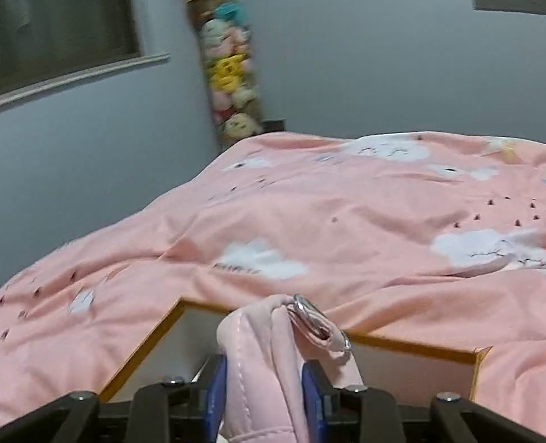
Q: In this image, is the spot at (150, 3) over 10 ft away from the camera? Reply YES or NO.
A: NO
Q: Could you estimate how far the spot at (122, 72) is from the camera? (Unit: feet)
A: 5.6 ft
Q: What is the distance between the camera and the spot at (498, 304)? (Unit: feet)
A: 1.5 ft
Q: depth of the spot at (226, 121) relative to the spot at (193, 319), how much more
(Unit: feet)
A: 5.8 ft
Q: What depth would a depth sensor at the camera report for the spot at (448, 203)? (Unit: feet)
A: 2.2 ft
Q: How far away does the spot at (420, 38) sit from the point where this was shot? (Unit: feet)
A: 5.6 ft
